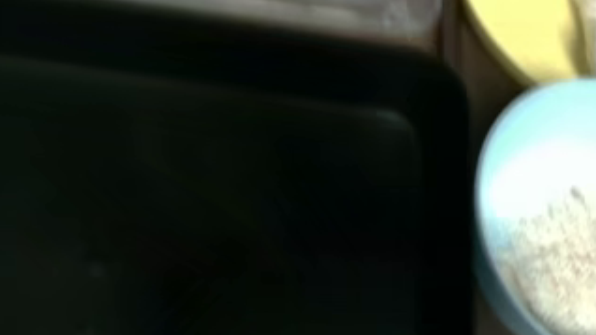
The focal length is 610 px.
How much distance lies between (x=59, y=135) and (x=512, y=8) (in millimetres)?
225

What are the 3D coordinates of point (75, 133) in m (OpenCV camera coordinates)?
(-0.089, -0.014, 0.262)

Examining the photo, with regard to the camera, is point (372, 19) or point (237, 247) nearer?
point (237, 247)

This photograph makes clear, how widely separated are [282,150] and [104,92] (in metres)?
0.079

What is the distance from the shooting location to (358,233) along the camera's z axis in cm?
25.4

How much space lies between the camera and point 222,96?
0.274 m

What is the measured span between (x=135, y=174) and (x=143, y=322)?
5.9cm

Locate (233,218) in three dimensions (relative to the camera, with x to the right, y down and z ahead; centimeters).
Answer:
(-2.5, 2.0, 25.2)

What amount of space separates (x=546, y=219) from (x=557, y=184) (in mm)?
20

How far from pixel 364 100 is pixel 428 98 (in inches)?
1.19

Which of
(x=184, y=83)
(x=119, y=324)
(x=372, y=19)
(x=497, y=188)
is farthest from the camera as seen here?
(x=372, y=19)

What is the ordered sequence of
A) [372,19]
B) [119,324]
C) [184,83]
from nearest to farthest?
[119,324], [184,83], [372,19]

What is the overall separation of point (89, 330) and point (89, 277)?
19mm

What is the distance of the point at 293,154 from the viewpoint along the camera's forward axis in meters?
0.266

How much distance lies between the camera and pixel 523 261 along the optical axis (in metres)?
0.247

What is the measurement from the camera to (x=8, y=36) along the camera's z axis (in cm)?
26.4

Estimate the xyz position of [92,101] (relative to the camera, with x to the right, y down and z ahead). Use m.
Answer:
(-0.085, -0.028, 0.268)

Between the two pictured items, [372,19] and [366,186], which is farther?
[372,19]

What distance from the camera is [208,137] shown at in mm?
266

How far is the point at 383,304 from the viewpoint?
0.243 meters

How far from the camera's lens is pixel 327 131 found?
0.272 m

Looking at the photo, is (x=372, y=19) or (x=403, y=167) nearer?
(x=403, y=167)

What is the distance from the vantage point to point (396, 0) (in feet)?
0.989
